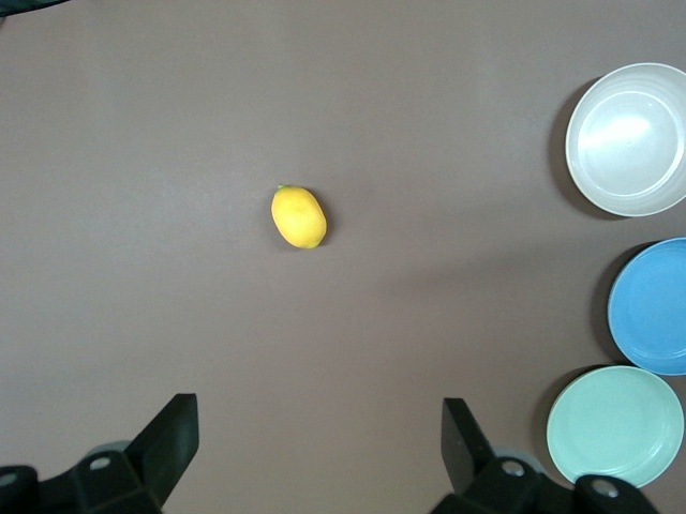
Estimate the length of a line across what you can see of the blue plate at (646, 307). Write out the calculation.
Actual span ~ 17.3 cm
Edges: (646, 248), (646, 368)
Span in the image = 368 - 248 = 120 px
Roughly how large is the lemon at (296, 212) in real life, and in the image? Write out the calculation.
Actual span ~ 9.0 cm
Edges: (282, 185), (313, 246)
Span in the image = sqrt((313 - 282)**2 + (246 - 185)**2) = 68 px
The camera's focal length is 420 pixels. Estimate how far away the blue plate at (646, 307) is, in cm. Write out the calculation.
Depth = focal length * actual span / span in the image = 420 * 17.3 / 120 = 60.5 cm
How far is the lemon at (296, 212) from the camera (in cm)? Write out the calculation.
Depth = focal length * actual span / span in the image = 420 * 9.0 / 68 = 55.6 cm
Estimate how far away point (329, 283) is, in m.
0.59
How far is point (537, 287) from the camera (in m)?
0.59
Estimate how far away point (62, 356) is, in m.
0.61
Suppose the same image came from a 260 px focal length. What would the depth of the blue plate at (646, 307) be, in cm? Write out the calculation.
Depth = focal length * actual span / span in the image = 260 * 17.3 / 120 = 37.5 cm
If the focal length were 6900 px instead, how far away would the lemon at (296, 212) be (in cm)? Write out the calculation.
Depth = focal length * actual span / span in the image = 6900 * 9.0 / 68 = 913.2 cm
